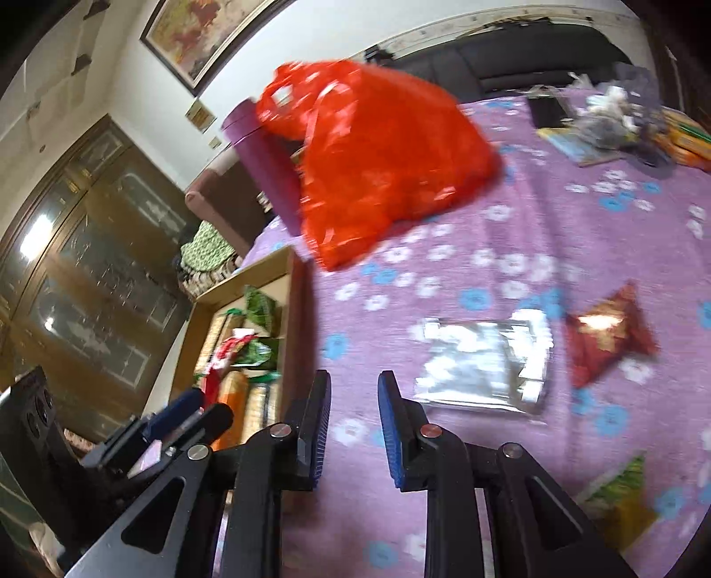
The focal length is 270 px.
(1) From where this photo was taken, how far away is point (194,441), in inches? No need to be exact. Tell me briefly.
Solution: The distance from the camera to point (194,441) is 5 in.
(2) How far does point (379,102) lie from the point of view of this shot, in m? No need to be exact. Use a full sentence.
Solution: The estimated depth of point (379,102) from the camera is 0.21 m.
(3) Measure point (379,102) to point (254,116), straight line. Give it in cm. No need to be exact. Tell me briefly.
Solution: The distance of point (379,102) from point (254,116) is about 19 cm.
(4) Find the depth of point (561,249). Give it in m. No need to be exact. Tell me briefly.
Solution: In camera coordinates, point (561,249) has a depth of 0.17 m.
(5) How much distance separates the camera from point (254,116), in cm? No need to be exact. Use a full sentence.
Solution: In this image, the depth of point (254,116) is roughly 28 cm.
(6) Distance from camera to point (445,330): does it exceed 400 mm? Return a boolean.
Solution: False
